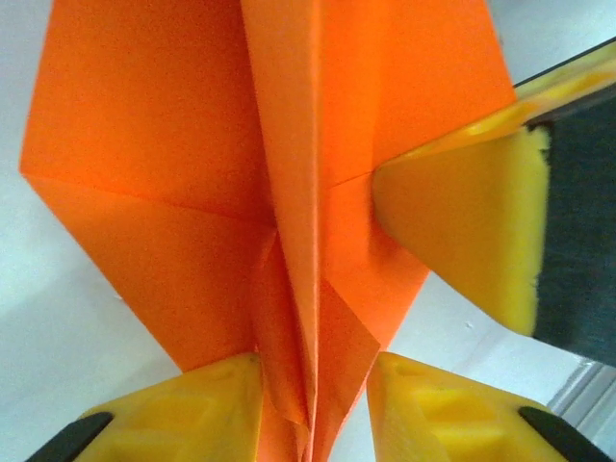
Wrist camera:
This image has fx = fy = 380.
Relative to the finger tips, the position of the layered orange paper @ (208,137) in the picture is higher.
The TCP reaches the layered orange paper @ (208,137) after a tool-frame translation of 23 mm to the left, 55 mm up and 12 mm forward.
